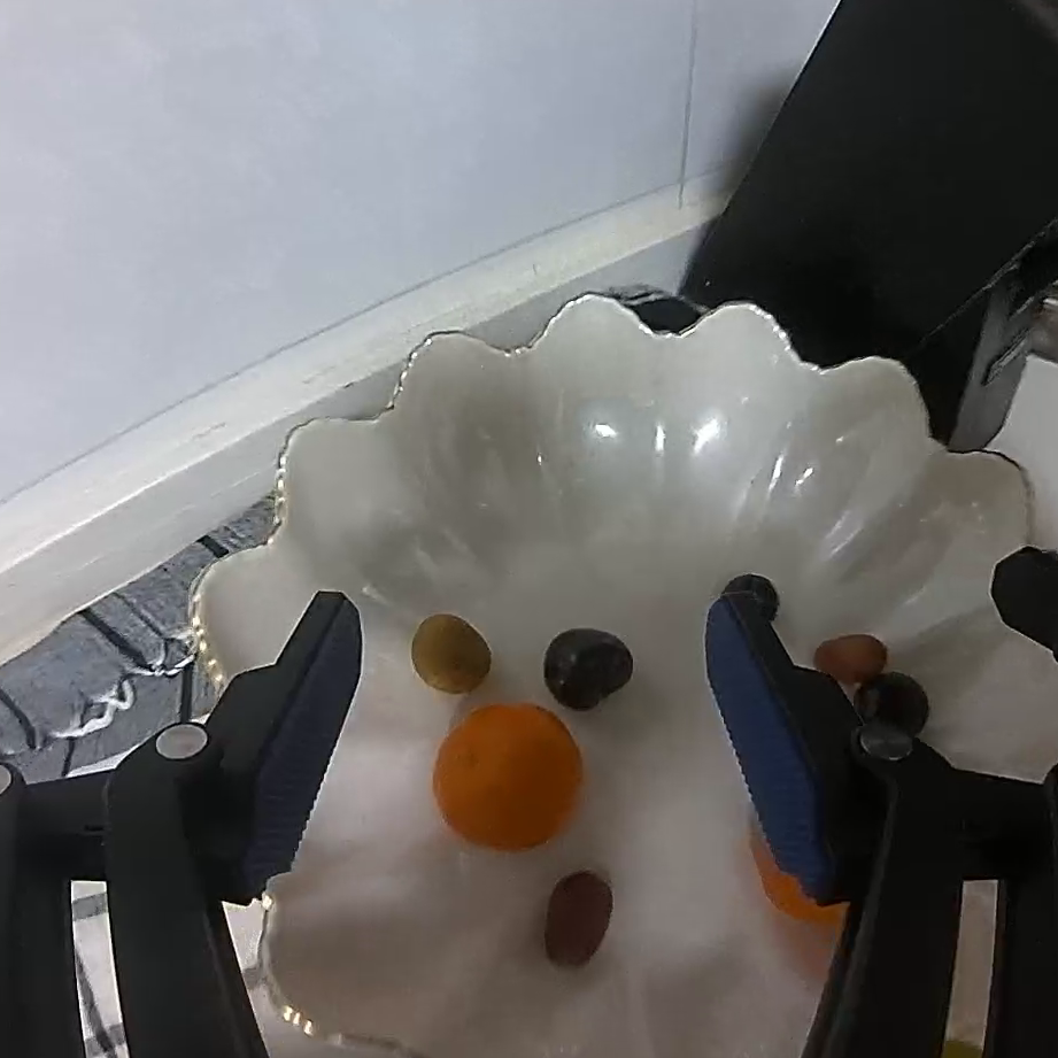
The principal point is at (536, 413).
Q: Provide the 3D position vector of the greenish grape in the camera's frame, axes x right, y down, z forward, in m.
A: (-0.027, 0.076, 0.226)
